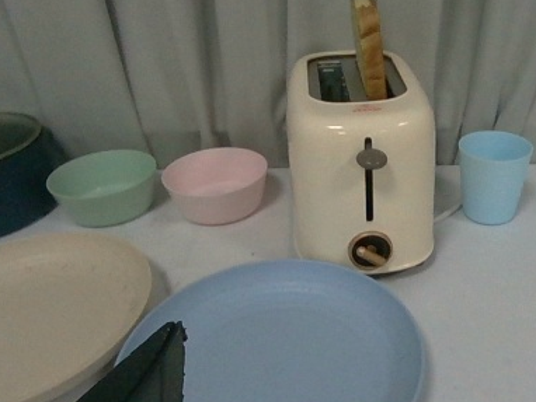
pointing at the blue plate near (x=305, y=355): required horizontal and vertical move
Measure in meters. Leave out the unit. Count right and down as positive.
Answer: (-0.04, +0.26)
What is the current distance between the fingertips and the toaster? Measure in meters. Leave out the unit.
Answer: 0.35
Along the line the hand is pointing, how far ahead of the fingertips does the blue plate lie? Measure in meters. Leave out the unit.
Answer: 0.24
